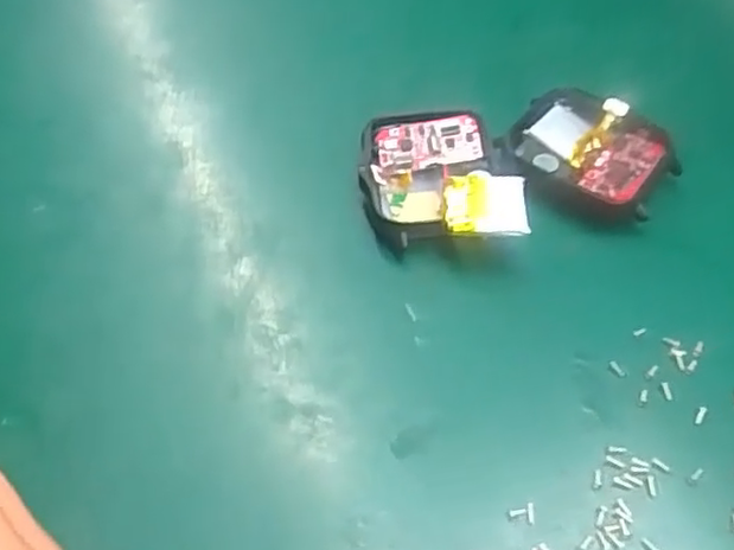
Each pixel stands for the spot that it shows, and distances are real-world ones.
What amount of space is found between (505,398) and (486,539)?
0.035 m

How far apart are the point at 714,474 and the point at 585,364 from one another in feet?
0.126

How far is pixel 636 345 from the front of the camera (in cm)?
19.7

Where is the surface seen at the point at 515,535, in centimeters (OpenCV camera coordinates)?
(3.2, 5.7, 17.0)

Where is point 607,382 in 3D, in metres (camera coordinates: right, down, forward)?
(0.059, 0.026, 0.192)

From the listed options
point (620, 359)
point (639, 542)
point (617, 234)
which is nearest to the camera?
point (639, 542)

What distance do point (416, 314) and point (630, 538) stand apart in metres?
0.074

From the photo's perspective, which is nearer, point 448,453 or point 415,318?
point 448,453

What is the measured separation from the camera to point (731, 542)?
0.551ft

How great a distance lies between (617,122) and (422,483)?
12.3cm

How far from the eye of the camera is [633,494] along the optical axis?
0.175 meters

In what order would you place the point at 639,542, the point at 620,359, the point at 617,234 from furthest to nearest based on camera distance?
the point at 617,234 → the point at 620,359 → the point at 639,542

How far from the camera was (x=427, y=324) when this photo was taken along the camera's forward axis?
205 mm

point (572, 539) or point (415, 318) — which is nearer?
point (572, 539)

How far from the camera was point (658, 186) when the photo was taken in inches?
8.72

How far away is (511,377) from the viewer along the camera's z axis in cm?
19.4

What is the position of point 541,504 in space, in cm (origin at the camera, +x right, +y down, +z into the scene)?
(3.9, 5.1, 17.4)

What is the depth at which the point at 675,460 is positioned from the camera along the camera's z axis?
7.05 inches

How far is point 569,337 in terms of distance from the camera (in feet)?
0.654

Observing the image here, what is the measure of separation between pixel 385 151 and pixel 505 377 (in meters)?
0.076

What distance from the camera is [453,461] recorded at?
0.600 ft

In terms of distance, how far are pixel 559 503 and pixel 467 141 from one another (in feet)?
0.348

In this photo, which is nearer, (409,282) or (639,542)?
(639,542)
